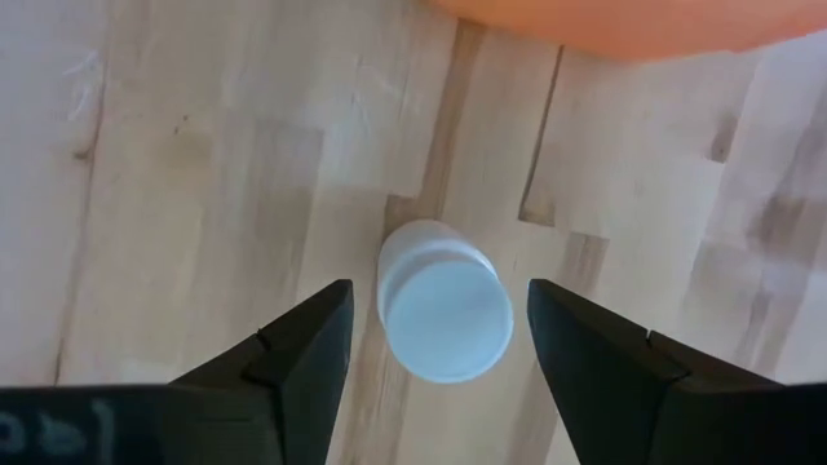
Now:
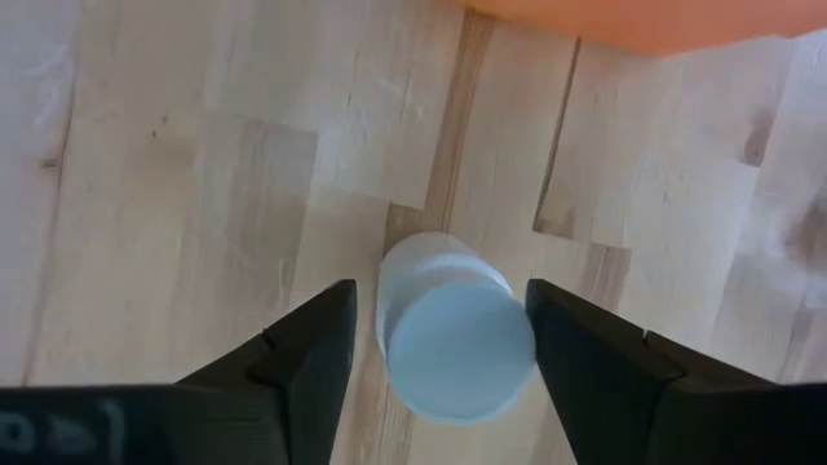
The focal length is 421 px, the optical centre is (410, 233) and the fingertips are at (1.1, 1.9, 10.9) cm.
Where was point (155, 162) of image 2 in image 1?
[177, 156]
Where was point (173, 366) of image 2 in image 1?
[191, 346]
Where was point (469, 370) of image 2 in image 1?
[457, 335]
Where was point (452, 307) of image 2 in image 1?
[441, 284]
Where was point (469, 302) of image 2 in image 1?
[456, 280]
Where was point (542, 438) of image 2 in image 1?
[527, 395]
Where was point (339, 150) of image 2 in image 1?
[343, 145]
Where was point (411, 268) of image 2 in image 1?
[408, 251]
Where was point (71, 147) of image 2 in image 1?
[101, 142]
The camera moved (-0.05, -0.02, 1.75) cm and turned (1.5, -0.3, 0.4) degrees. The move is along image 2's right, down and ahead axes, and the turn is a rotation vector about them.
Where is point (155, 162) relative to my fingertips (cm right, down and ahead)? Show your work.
In image 1: (177, 156)
Lens distortion: small
With the camera's turn undone = (177, 156) rotated by (-1.5, 0.3, -0.4) degrees = (180, 169)
Disparity in x = 180 − 155 = 25 px
Pixels from centre = 180 − 410 = -230 px
Depth = (focal length × move right − pixels from centre × move ahead) / disparity = (421 × (-0.05) − (-230) × 1.75) / 25 = (-21.05 − (-402.5)) / 25 = 381.45 / 25 = 15.3 cm
Right of the camera = (x − centre x) × depth / focal length = (155 − 410) × 15.3 / 421 = -9.3 cm
Down from the camera = (y − centre y) × depth / focal length = (162 − 233) × 15.3 / 421 = -2.6 cm
Offset = (right, down, depth) − fingertips = (-9.3, -2.6, 15.3) − (1.1, 1.9, 10.9) = (-10.4, -4.5, 4.4) cm
If I closed now, would that point be between the fingertips? no
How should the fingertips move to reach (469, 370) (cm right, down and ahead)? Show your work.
In image 1: (457, 335)
Lens distortion: small
With the camera's turn undone = (457, 335) rotated by (-1.5, 0.3, -0.4) degrees = (460, 346)
Disparity in y = 346 − 370 = -24 px
Pixels from centre = 346 − 233 = 113 px
Depth = (focal length × move down − pixels from centre × move ahead) / disparity = (421 × (-0.02) − 113 × 1.75) / (-24) = (-8.42 − 197.75) / (-24) = -206.17 / (-24) = 8.6 cm
Right of the camera = (x − centre x) × depth / focal length = (469 − 410) × 8.6 / 421 = 1.2 cm
Down from the camera = (y − centre y) × depth / focal length = (370 − 233) × 8.6 / 421 = 2.8 cm
Offset = (right, down, depth) − fingertips = (1.2, 2.8, 8.6) − (1.1, 1.9, 10.9) = (0.1, 0.9, -2.3) cm
If I closed now, would that point be between the fingertips? maybe
